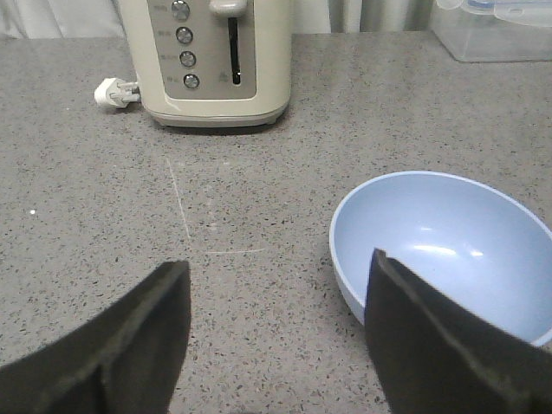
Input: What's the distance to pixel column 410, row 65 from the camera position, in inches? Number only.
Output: 20.7
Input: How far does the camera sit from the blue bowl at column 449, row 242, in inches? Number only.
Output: 11.9
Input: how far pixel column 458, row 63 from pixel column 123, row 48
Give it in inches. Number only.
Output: 17.1
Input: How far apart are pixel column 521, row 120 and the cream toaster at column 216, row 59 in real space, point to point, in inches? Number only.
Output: 12.4
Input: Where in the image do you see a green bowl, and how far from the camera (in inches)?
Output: not in this picture
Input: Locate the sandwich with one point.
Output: not in this picture
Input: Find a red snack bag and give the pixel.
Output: no red snack bag visible
